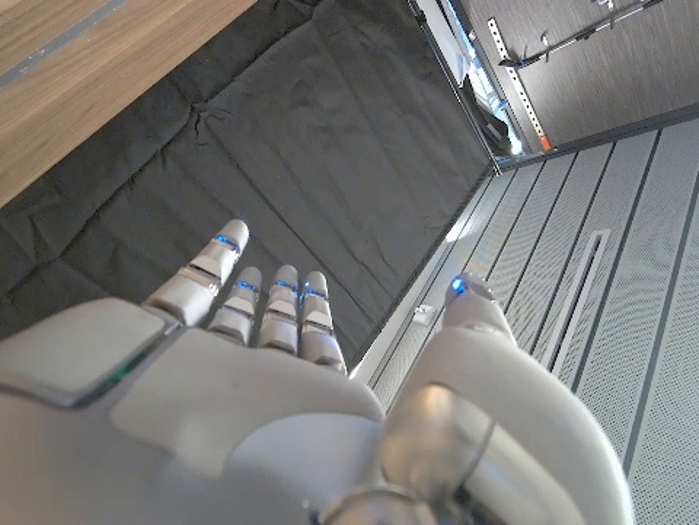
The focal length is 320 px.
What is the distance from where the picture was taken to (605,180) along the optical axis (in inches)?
74.51

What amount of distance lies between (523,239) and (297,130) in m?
1.661

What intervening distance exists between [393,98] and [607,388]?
4.055 feet

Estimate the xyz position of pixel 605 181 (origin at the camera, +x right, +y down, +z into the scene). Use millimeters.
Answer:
(1438, -420, 1885)

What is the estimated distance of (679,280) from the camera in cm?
130.7

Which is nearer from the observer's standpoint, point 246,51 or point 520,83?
point 246,51

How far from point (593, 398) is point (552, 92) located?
1.667m

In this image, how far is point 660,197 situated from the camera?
62.59 inches

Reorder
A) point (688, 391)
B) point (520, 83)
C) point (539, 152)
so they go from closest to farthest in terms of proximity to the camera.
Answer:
point (688, 391) < point (520, 83) < point (539, 152)

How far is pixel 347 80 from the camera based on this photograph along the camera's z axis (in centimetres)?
95.3

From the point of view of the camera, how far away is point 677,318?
1225 mm

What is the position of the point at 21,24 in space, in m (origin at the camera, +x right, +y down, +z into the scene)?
(-0.293, -0.196, 0.282)

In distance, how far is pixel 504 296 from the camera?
183.0 cm

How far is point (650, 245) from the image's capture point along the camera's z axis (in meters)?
1.472

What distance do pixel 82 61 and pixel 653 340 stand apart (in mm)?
1743

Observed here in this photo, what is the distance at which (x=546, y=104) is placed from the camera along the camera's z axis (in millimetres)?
2108

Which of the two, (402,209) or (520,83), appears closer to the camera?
(402,209)

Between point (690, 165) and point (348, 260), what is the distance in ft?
5.838

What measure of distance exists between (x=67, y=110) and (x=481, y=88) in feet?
7.877

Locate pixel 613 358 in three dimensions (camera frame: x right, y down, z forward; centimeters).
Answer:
(101.6, 34.1, 127.5)

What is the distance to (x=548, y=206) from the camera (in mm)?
2063

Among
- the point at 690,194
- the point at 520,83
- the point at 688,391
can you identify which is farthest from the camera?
the point at 520,83

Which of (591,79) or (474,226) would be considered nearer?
(591,79)
